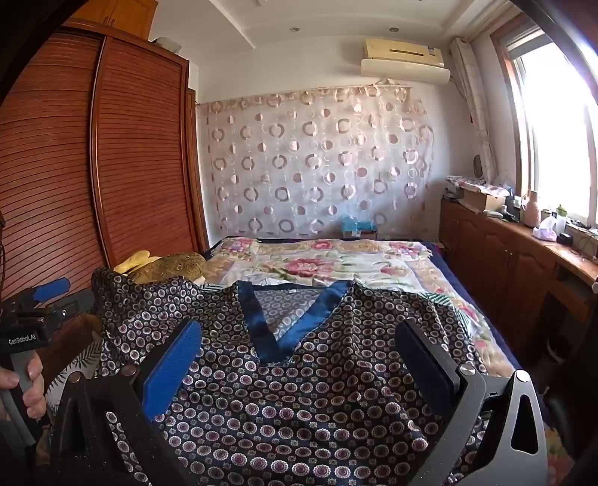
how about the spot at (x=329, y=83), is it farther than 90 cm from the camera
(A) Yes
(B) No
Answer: A
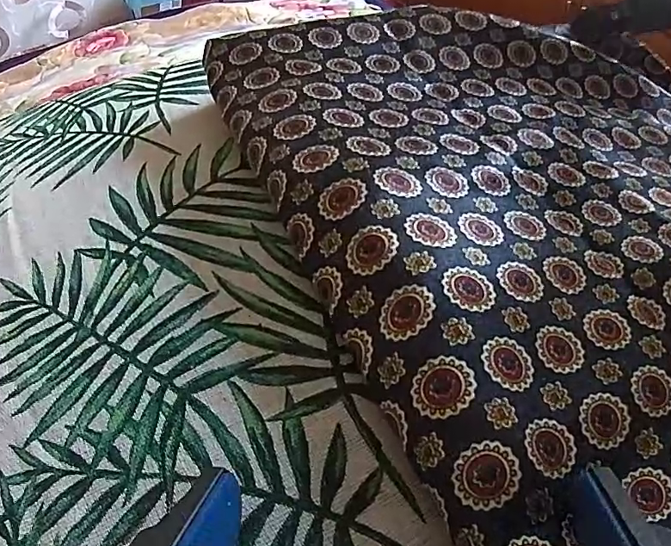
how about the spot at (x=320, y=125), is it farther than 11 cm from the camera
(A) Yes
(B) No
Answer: A
